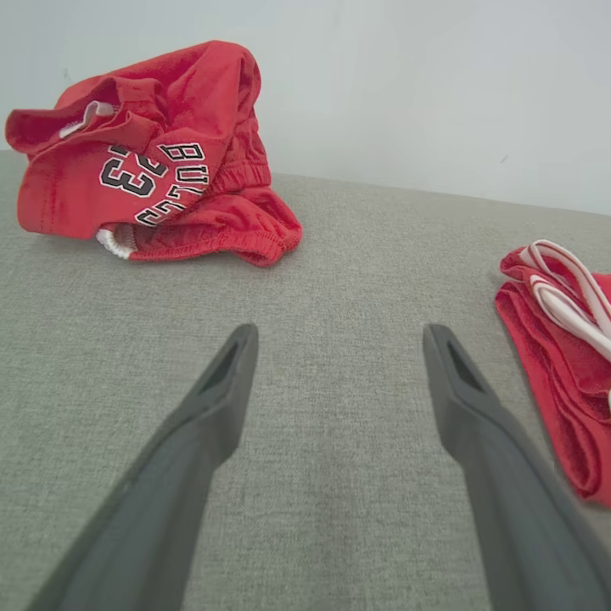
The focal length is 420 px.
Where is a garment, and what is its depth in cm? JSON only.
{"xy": [146, 176], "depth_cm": 22.9}
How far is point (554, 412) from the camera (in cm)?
19.0
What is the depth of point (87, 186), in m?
0.22
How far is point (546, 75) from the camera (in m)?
0.52
